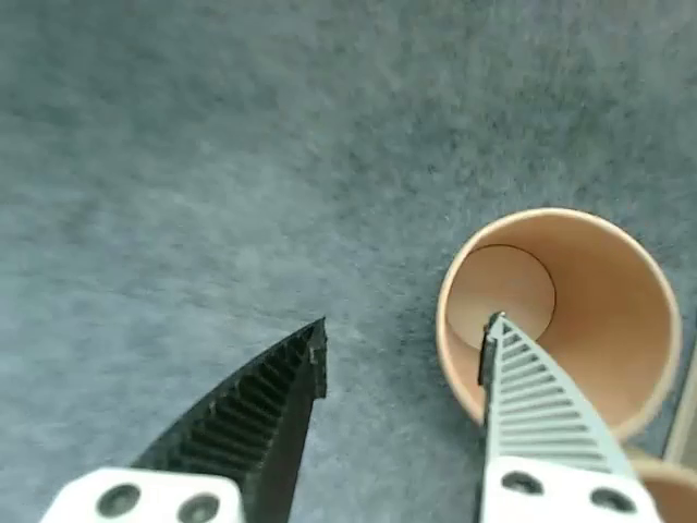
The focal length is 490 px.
<question>What's the range from the camera to the cup at (588,274)? [inches] Roughly is fine. Reply in plain English.</question>
<answer>That's 8 inches.</answer>
<question>how far is the point at (467,159) from the cup at (588,274) in real life
[inches] Roughly is fine. Reply in plain English.</question>
<answer>It's about 3 inches.</answer>
<question>distance from the point at (684,175) to the point at (572,198)? [inches] Roughly is fine. Reply in plain English.</question>
<answer>I'd say 2 inches.</answer>
<question>Checking: how far is the point at (645,76) from my camera right now? [inches] Roughly is fine. Reply in plain English.</question>
<answer>It's 9 inches away.</answer>
<question>Estimate the real-world distance between the point at (69,309) and the point at (689,76). [inches] Roughly is fine. Reply in plain English.</question>
<answer>roughly 13 inches</answer>
<question>What's the depth to the point at (69,309)? [inches] Roughly is fine. Reply in plain English.</question>
<answer>Roughly 10 inches.</answer>
